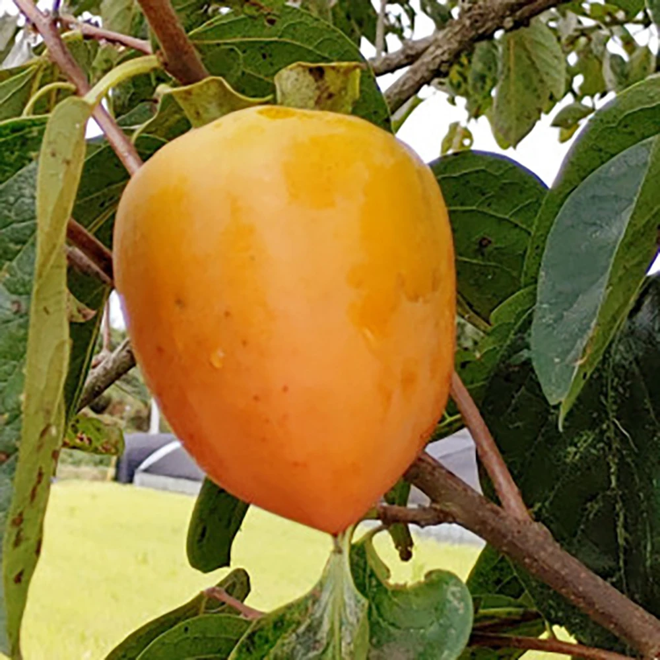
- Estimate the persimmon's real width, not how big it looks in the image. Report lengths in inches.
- Roughly 2.6 inches.
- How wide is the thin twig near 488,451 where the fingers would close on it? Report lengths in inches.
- Roughly 0.2 inches.
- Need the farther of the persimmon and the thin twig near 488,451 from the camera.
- The thin twig.
